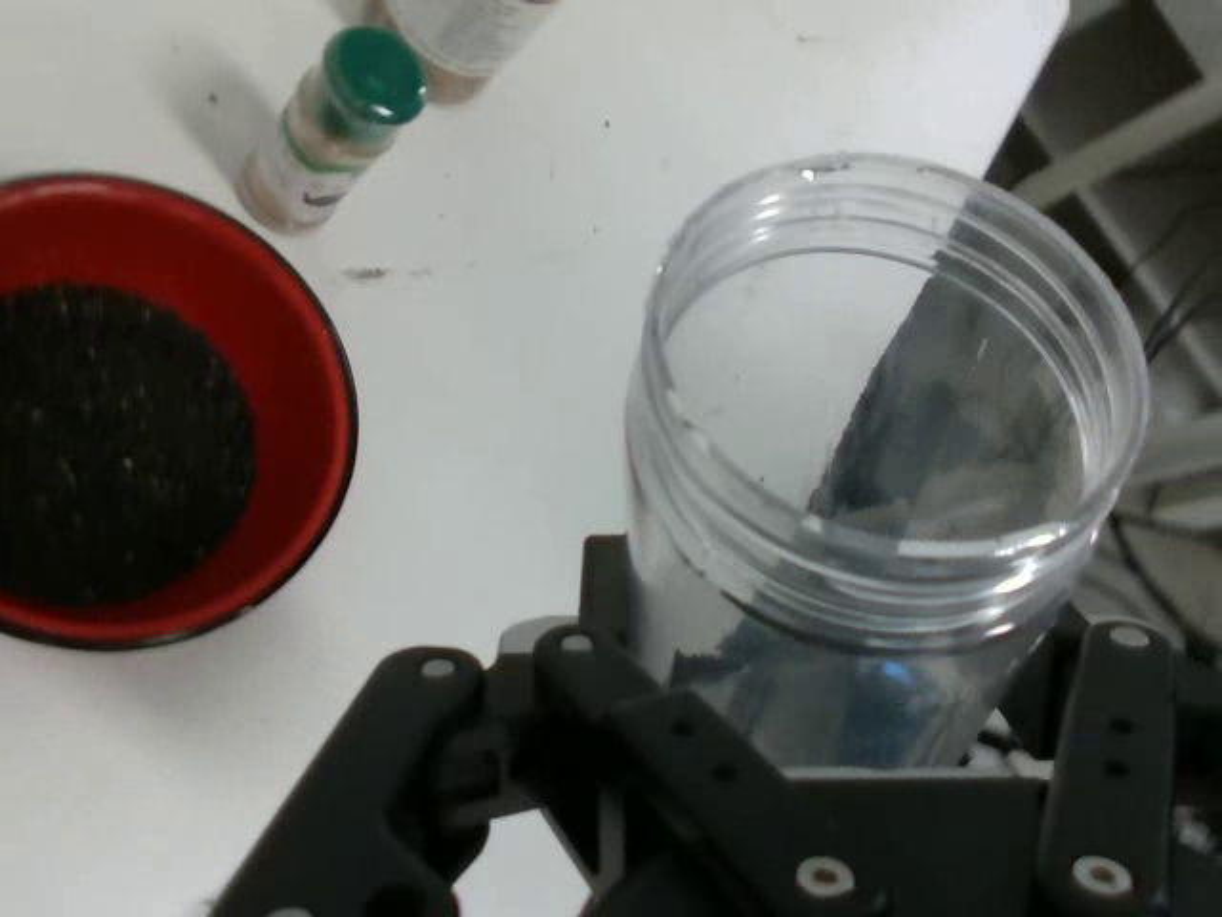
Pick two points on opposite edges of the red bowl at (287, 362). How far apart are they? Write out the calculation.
Real span: about 14.9 cm
Opposite edges: (178, 193), (178, 639)
Span in the image = 639 - 193 = 446 px
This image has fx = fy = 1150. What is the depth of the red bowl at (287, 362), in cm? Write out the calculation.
Depth = focal length * real span / span in the image = 1150 * 14.9 / 446 = 38.4 cm
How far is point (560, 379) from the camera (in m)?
0.532
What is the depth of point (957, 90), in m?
0.733
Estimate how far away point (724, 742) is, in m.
0.112
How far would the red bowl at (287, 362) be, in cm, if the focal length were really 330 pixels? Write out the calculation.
Depth = focal length * real span / span in the image = 330 * 14.9 / 446 = 11.0 cm
